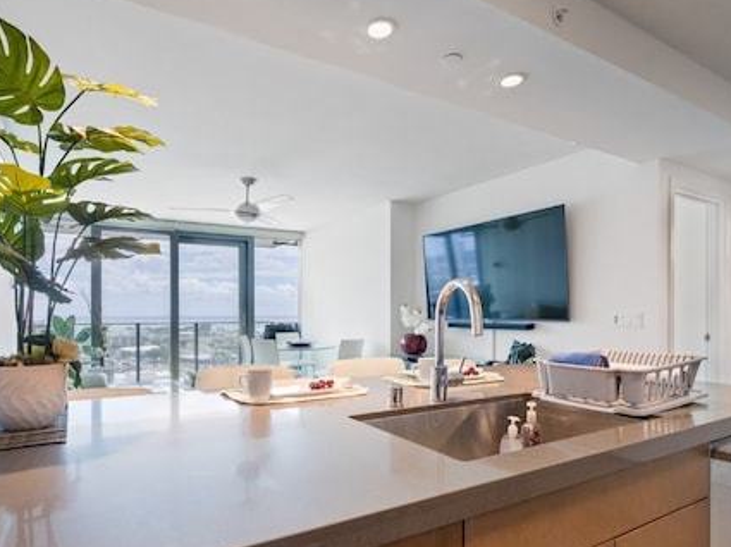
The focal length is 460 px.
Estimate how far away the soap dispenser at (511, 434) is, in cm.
132.4
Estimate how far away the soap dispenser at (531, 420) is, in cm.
134.8
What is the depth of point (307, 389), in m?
1.53
